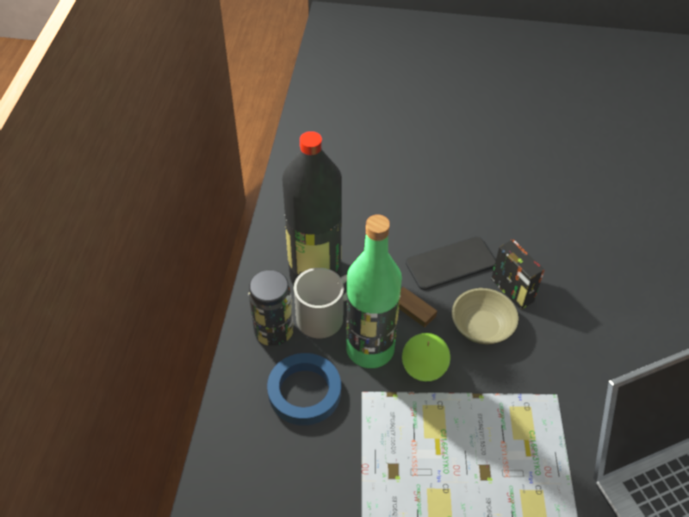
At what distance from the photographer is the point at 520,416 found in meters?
1.23

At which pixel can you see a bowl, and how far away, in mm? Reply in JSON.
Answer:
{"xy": [485, 315], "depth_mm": 1332}

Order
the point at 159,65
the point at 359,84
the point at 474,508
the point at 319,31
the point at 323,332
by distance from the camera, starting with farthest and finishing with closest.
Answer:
1. the point at 319,31
2. the point at 359,84
3. the point at 159,65
4. the point at 323,332
5. the point at 474,508

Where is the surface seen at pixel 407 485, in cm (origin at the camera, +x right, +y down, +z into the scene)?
(8.9, 32.0, 115.7)

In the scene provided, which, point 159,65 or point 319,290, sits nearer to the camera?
point 319,290

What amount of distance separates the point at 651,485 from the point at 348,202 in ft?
2.25

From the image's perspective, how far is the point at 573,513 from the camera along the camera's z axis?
3.718 ft

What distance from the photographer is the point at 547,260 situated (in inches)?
55.43

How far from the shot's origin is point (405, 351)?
123.7cm

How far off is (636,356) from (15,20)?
2.49 m

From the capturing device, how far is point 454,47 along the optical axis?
5.792 ft

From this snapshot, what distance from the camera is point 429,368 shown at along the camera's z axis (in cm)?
121.5

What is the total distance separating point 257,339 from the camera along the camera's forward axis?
1295 millimetres

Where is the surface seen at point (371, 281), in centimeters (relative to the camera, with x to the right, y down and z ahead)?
(3.7, 3.1, 111.5)

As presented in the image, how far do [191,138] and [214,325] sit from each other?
591mm

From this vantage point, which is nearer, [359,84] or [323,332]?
[323,332]

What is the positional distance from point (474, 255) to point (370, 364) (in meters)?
0.28

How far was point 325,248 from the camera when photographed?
1.27m
